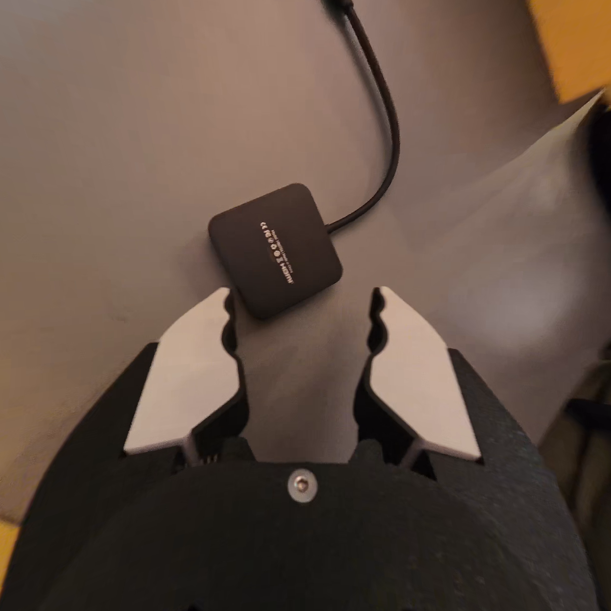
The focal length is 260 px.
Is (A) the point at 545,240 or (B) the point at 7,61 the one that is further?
(A) the point at 545,240

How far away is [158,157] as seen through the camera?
0.433ft

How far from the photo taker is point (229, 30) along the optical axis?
0.137 meters

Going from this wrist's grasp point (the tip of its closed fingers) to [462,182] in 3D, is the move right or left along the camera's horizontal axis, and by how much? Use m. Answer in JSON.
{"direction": "right", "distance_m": 0.119}

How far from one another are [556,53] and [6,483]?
44.1cm

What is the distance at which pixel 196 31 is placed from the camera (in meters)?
0.132

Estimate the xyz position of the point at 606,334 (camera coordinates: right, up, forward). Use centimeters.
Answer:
(30.9, -3.0, 26.3)

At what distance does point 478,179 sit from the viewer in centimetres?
19.5

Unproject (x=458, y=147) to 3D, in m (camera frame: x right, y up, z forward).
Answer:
(0.112, 0.115, 0.187)

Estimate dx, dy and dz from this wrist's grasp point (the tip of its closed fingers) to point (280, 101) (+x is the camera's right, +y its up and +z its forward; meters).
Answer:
(-0.013, 0.109, 0.004)

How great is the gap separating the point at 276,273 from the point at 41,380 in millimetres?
126

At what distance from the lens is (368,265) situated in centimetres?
17.4

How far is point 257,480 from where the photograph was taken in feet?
0.164

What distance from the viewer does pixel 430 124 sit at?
0.178 metres

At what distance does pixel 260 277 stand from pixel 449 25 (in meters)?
0.219

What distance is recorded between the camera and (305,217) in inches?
5.54

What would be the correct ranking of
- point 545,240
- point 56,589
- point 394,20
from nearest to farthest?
point 56,589, point 394,20, point 545,240

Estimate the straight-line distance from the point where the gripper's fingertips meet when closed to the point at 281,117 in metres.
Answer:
0.101

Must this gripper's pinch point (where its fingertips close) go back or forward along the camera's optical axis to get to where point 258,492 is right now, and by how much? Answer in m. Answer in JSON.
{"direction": "back", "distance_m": 0.096}

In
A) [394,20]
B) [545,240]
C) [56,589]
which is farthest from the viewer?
[545,240]

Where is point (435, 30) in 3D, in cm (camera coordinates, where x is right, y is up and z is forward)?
(8.8, 18.5, 17.3)

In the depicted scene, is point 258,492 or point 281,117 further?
point 281,117

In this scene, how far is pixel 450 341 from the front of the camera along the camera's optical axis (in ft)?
0.662

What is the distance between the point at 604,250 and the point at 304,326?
30.9cm

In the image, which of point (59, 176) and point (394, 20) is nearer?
point (59, 176)

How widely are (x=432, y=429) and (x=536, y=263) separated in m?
0.241

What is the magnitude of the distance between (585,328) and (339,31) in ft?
1.082
